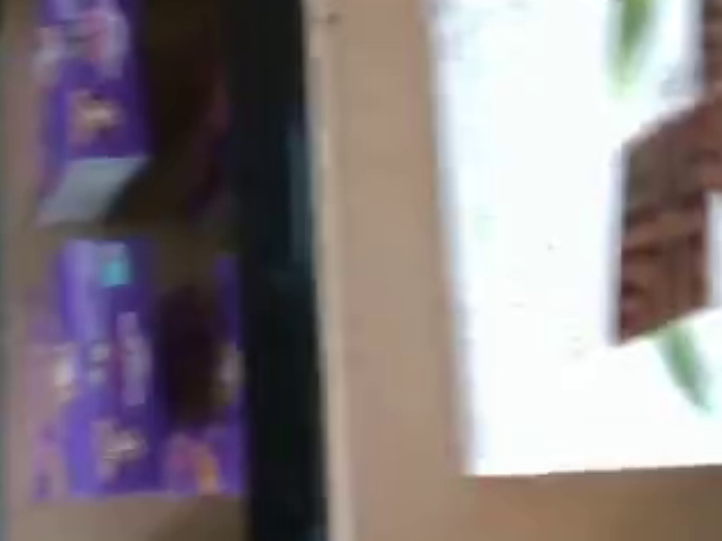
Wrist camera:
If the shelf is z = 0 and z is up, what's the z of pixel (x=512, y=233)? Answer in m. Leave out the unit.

0.034

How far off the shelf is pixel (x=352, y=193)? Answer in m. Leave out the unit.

0.000

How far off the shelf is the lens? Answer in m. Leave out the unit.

0.282

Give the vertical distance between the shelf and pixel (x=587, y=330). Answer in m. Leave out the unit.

0.059

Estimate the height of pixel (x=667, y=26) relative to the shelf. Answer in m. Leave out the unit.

0.095

